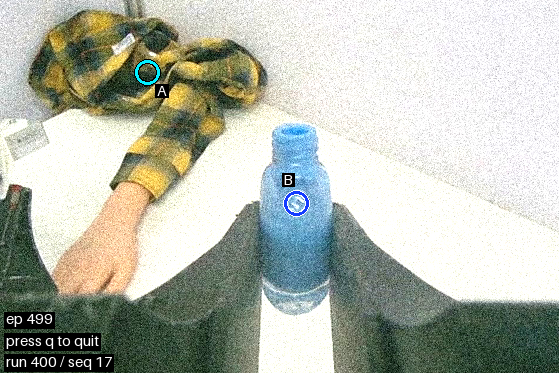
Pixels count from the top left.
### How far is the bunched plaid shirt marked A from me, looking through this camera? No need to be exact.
From where the picture was taken, the bunched plaid shirt marked A is about 80 cm away.

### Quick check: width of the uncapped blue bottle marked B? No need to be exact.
The uncapped blue bottle marked B is approximately 2 cm in width.

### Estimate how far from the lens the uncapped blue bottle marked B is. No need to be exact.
In camera coordinates, the uncapped blue bottle marked B has a depth of 12 cm.

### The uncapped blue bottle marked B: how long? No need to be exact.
At its longest, the uncapped blue bottle marked B measures roughly 5 cm.

